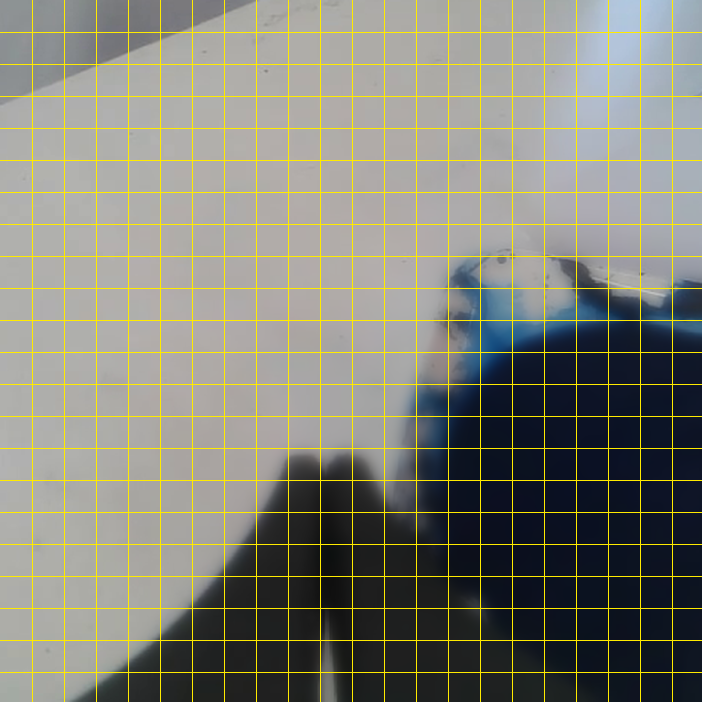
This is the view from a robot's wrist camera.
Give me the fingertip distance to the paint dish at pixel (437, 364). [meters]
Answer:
0.193 metres.
